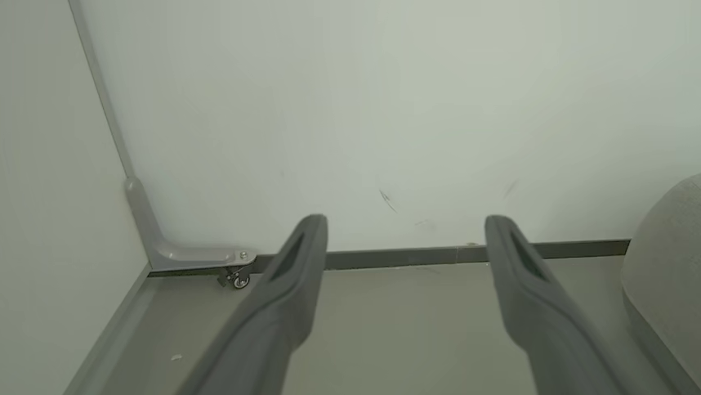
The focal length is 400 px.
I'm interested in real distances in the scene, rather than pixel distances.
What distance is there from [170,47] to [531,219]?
0.820m

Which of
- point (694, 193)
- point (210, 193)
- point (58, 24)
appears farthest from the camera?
point (210, 193)

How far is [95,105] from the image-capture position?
0.782m

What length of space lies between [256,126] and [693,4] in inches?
34.14

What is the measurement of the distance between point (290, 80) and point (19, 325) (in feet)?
1.786

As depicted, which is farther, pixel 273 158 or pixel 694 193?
pixel 273 158

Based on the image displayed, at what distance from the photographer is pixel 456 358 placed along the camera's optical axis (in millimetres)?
722

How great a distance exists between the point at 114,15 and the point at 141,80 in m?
0.114

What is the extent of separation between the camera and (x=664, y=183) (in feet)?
2.695

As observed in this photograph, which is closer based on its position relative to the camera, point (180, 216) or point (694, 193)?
point (694, 193)

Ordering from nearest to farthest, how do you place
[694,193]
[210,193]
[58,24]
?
[694,193], [58,24], [210,193]

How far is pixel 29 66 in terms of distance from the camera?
0.637 meters

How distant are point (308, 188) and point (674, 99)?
0.797 meters

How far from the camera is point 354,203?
35.11 inches

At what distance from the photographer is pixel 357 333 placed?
0.797 m

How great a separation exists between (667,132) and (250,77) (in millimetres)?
876

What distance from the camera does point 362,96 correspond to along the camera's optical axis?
0.776 meters

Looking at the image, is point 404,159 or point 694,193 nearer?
point 694,193

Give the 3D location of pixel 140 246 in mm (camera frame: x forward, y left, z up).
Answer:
(878, 423, -101)

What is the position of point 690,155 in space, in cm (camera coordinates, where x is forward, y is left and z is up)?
(78.4, -77.0, 9.6)

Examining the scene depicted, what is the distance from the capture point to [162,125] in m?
0.831

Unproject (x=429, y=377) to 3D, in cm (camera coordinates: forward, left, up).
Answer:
(69.2, -14.0, -32.2)

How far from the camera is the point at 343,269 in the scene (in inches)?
37.96
